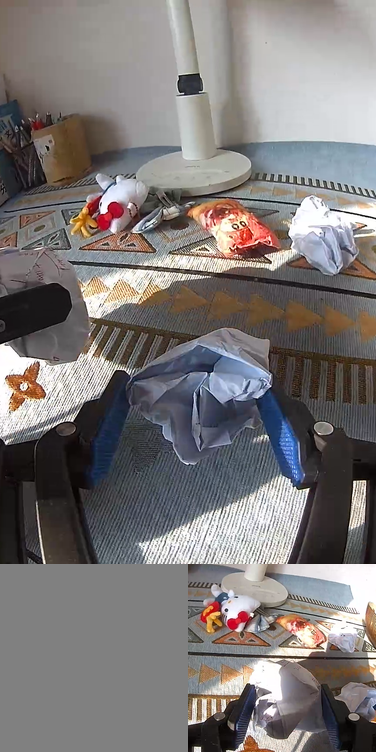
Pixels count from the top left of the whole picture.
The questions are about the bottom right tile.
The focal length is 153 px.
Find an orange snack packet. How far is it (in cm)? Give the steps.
Position in the image: (302, 630)
Endpoints: (285, 615), (320, 644)
Apparent size = sqrt((320 - 285)^2 + (644 - 615)^2) = 45 px
Physical size ≈ 7.8 cm
Distance from the camera = focal length * physical size / apparent size = 153 * 7.8 / 45 = 26.5 cm
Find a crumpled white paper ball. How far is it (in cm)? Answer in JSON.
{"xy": [287, 700], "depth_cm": 8.7}
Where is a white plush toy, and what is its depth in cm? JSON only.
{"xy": [235, 612], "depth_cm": 19.9}
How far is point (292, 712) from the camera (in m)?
0.09
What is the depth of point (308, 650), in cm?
24.6
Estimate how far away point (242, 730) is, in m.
0.08
